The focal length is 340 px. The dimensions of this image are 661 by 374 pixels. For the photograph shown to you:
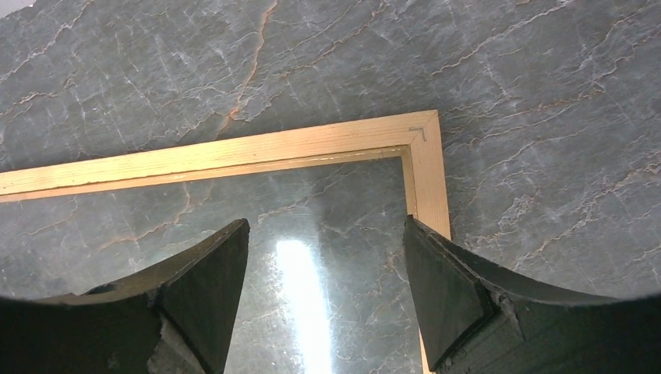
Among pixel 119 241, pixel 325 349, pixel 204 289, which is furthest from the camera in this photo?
pixel 119 241

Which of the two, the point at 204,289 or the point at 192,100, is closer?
the point at 204,289

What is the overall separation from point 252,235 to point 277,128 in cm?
6.7

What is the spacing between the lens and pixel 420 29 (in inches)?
7.10

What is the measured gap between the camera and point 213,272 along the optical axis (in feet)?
0.335

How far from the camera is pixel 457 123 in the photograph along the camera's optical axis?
0.178 meters

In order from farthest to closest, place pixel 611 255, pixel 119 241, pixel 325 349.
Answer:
pixel 119 241, pixel 325 349, pixel 611 255

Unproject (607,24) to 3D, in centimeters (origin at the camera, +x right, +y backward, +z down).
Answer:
(13.4, -16.1, -7.9)

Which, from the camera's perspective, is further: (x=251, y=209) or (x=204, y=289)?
(x=251, y=209)

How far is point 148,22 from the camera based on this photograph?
8.61 inches

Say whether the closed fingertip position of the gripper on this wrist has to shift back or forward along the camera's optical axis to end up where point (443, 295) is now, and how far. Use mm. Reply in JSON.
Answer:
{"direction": "back", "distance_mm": 53}

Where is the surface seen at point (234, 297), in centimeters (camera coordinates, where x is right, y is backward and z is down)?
(-3.5, -12.4, 4.0)

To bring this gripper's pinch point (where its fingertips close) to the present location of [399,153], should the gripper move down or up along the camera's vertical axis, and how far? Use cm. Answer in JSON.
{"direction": "up", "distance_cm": 3.5}

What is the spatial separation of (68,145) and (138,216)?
76 millimetres

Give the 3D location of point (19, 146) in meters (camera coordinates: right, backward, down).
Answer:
(-0.229, -0.248, -0.031)

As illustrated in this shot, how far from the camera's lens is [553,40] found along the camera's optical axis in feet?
0.546

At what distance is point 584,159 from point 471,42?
0.266 feet

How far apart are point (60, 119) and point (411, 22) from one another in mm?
247

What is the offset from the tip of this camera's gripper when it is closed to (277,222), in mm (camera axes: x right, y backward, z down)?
(-29, -53, 4)

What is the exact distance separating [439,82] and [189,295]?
0.157 metres

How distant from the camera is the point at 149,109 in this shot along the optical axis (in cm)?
22.1

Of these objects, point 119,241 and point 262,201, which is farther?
point 119,241

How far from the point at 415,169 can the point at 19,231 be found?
291 mm

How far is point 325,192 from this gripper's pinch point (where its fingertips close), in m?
0.048

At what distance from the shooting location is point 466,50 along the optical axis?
176mm

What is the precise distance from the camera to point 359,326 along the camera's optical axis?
19.4 cm

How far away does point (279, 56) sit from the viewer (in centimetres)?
19.9
